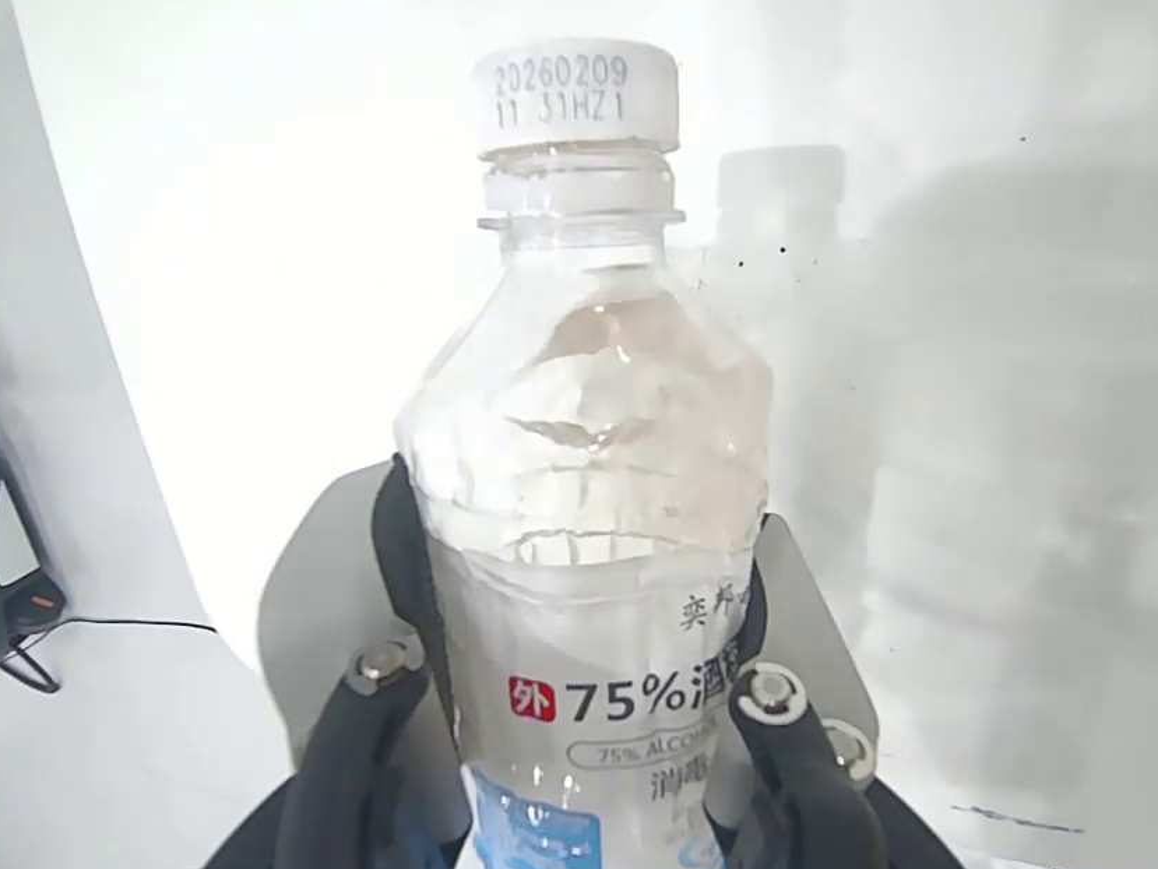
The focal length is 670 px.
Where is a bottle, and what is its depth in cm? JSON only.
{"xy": [583, 444], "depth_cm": 8.9}
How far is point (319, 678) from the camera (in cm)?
9.5
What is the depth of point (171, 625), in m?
1.462
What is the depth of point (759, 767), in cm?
8.7
